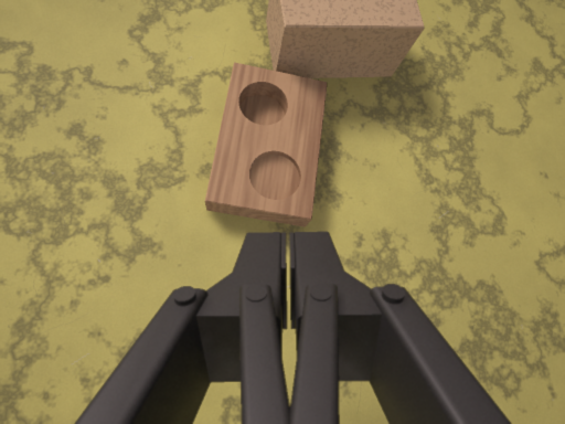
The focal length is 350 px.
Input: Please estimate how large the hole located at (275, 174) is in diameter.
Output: 2.7 cm
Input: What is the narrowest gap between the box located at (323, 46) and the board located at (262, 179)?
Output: 0.6 cm
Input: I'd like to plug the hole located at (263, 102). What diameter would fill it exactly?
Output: 2.7 cm
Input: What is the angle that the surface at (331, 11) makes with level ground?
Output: 0 deg
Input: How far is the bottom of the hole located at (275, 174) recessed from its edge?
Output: 0.4 cm
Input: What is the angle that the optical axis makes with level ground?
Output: 72 deg
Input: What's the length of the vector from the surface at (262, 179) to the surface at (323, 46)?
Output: 8.1 cm
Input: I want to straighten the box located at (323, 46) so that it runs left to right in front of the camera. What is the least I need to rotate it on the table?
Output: 8 deg
